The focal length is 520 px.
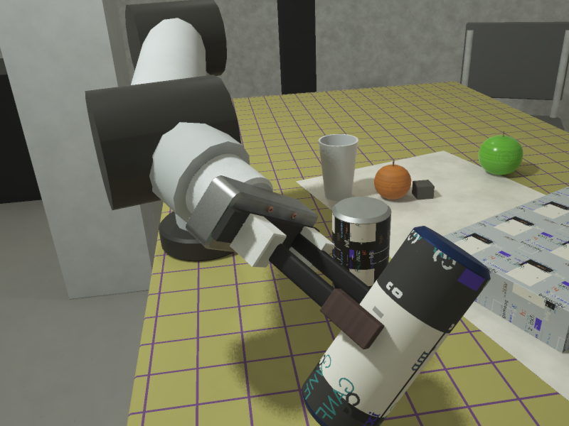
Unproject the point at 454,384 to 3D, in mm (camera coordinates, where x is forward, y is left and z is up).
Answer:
(498, -163, -165)

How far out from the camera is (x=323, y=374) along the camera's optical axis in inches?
12.51

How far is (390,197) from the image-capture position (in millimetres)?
865

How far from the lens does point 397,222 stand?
806 mm

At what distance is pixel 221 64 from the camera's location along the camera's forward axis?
2.214 feet

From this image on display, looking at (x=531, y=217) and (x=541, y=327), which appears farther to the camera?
(x=531, y=217)

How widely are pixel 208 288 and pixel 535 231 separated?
42.1 centimetres

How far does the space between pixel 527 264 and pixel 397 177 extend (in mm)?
301

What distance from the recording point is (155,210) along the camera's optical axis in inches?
104.76

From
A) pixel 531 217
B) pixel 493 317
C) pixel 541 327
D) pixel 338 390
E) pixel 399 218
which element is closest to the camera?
pixel 338 390

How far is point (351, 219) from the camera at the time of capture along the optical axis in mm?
557

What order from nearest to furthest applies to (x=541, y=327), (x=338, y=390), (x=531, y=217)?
(x=338, y=390), (x=541, y=327), (x=531, y=217)

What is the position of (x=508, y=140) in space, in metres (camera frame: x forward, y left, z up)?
(0.925, -0.401, 0.130)

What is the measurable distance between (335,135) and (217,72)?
0.28 m

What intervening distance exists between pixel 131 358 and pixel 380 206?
1.32 meters

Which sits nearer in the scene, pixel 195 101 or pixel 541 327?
pixel 195 101

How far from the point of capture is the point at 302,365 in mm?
531

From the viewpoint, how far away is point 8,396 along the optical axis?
152.9 cm

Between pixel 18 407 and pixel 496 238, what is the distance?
1433 millimetres

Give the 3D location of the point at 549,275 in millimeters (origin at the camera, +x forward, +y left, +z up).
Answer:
(566, -290, -68)

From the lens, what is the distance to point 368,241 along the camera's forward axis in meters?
0.56

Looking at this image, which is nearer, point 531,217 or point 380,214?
point 380,214

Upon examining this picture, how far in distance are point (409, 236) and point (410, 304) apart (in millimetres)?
43
